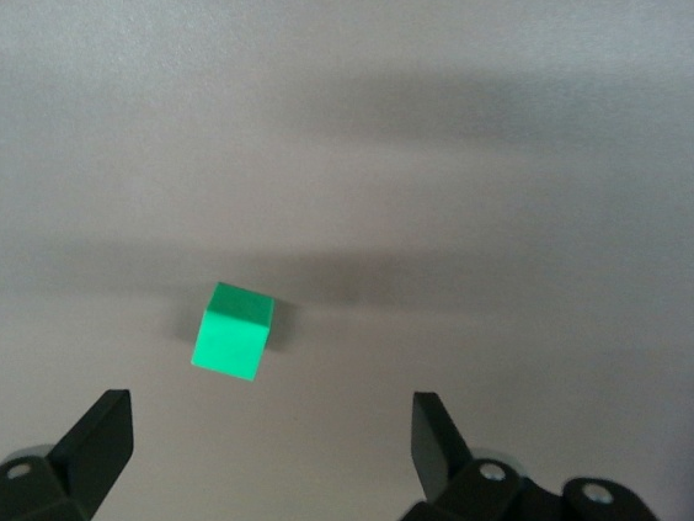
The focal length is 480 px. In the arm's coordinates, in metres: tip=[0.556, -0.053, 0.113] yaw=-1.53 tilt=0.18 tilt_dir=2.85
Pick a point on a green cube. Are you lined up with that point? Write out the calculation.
Green cube: pixel (239, 315)
Spot straight below the gripper: (297, 295)
Error right in the picture: about -0.029 m
Error up in the picture: about 0.000 m
Picture right, in the arm's axes = (cos(yaw), sin(yaw)) = (cos(-1.53), sin(-1.53)) = (0.041, -0.999)
Picture up, in the arm's axes = (-sin(yaw), cos(yaw)) = (0.999, 0.041)
Move = error right * picture right + error up * picture up = -0.029 * (0.041, -0.999) + 0.000 * (0.999, 0.041) = (-0.001, 0.029) m
Goal = tip + move = (0.556, -0.053) + (-0.001, 0.029) = (0.555, -0.024) m
Distance to move = sqrt((-0.001)^2 + 0.029^2) = 0.029 m
Lined up (within 0.02 m)? 0.029 >= 0.02, so no
